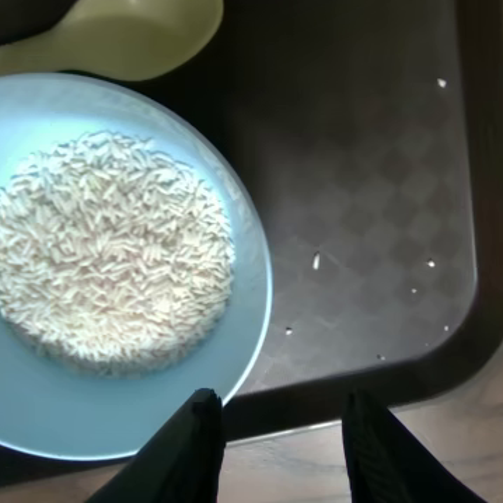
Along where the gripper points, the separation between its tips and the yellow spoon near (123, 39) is 4 inches.
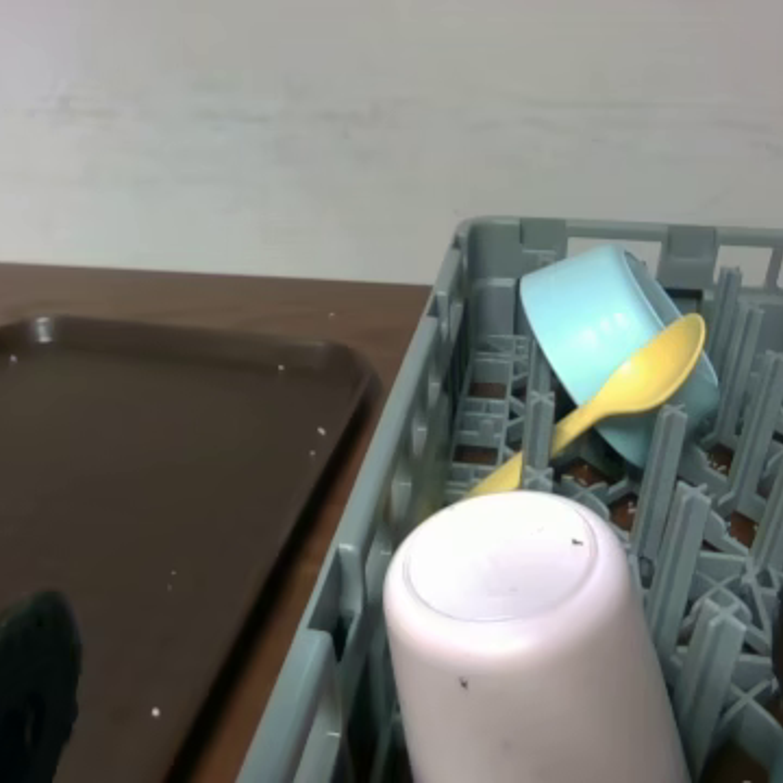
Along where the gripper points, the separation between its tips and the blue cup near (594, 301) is 9 inches.
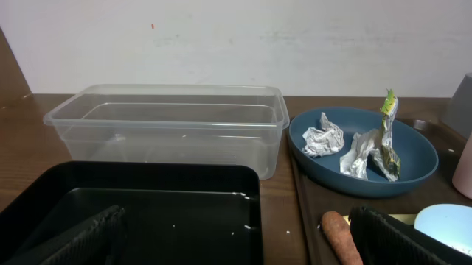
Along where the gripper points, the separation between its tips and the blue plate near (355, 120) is 13 inches.
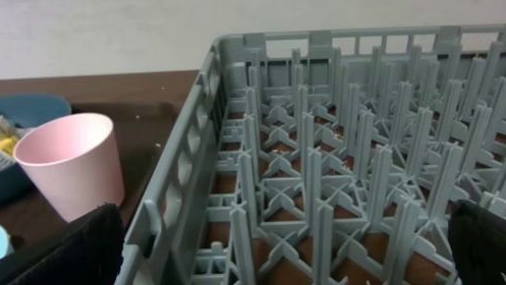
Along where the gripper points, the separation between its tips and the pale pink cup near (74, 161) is 6 inches.
